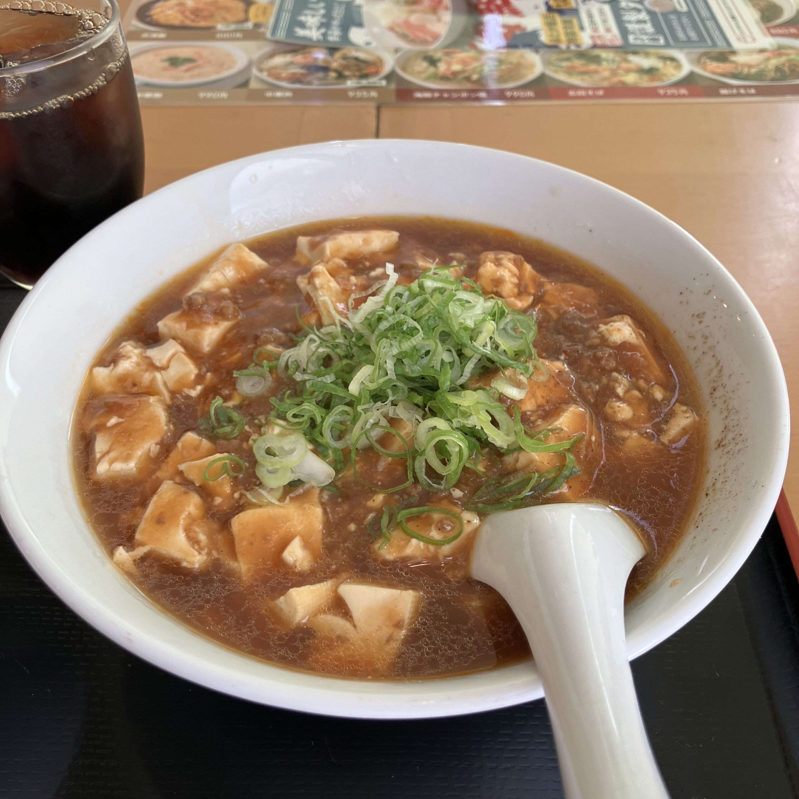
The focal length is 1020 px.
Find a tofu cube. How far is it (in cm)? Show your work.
Position in the image: (345, 244)
Edge pixels: (296, 251), (399, 238)
Size in the image = sqrt((399 - 296)**2 + (251 - 238)**2) = 104 px
Physical size ~ 3.2 cm
Distance from the camera = focal length * physical size / size in the image = 1020 * 3.2 / 104 = 31.4 cm
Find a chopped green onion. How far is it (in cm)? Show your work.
Position in the image: (405, 385)
Edge pixels: (210, 411), (549, 375)
Size in the image = sqrt((549 - 210)**2 + (411 - 375)**2) = 341 px
Physical size ~ 8.8 cm
Distance from the camera = focal length * physical size / size in the image = 1020 * 8.8 / 341 = 26.3 cm
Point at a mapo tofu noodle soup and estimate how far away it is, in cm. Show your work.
Position in the image: (374, 438)
Edge pixels: (77, 486), (691, 380)
Size in the image = sqrt((691 - 77)**2 + (486 - 380)**2) = 623 px
Physical size ~ 16.1 cm
Distance from the camera = focal length * physical size / size in the image = 1020 * 16.1 / 623 = 26.4 cm
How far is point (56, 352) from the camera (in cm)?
27.2
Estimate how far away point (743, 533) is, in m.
0.223
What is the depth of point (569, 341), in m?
0.295
